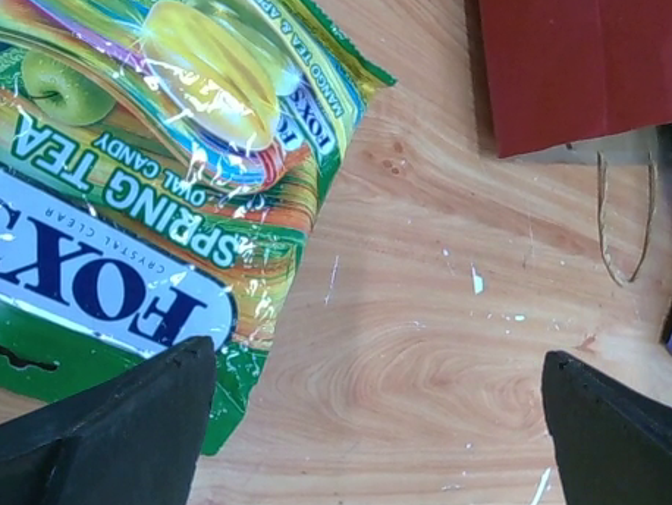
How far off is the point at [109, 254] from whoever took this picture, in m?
About 0.181 meters.
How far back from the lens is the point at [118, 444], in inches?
About 3.8 inches.
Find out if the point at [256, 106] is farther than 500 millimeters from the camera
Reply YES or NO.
NO.
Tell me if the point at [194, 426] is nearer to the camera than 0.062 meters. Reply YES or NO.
NO.
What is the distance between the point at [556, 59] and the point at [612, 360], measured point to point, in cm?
About 22.1 centimeters.
